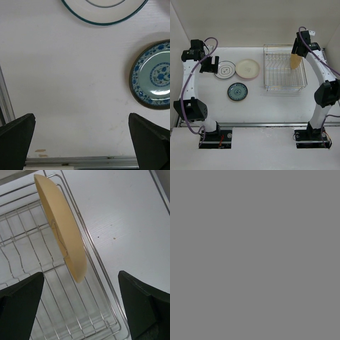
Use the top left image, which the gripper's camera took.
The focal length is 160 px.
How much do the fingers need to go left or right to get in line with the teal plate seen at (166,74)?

right by 17.7 cm

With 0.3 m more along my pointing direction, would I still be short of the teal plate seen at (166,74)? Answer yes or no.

no

